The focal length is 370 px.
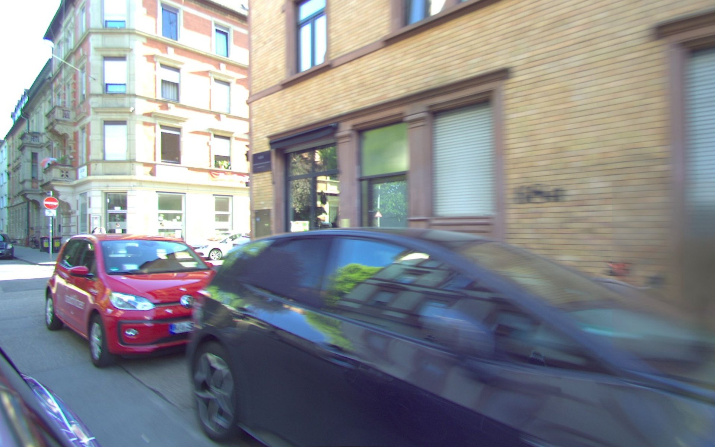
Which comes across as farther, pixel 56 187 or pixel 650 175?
pixel 56 187

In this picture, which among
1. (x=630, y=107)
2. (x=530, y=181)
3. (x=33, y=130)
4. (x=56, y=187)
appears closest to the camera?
(x=630, y=107)

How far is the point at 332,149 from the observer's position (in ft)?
36.5

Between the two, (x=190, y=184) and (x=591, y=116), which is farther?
(x=190, y=184)

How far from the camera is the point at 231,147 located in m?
23.9

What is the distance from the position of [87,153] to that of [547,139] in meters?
23.2

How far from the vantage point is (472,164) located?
6066 millimetres

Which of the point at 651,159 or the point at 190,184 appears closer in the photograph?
the point at 651,159

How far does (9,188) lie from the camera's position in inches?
1605

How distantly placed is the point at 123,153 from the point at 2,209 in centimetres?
3833

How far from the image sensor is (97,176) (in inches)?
786

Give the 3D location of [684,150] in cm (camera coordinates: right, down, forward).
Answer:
(374, -78, 418)

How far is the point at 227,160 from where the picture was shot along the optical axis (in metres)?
28.2

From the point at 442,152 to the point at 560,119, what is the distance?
184 cm

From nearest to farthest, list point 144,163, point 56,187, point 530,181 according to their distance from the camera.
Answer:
point 530,181, point 144,163, point 56,187

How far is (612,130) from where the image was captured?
4.65 m

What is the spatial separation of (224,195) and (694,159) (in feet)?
74.2

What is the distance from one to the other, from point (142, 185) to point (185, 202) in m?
2.43

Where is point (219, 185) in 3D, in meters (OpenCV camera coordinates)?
(-8.22, -2.21, 22.99)

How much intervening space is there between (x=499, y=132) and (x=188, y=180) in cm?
2021

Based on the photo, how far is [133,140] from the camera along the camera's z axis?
66.1 ft

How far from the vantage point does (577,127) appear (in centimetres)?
491

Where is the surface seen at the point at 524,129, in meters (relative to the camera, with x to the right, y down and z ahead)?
(2.49, -1.30, 5.36)
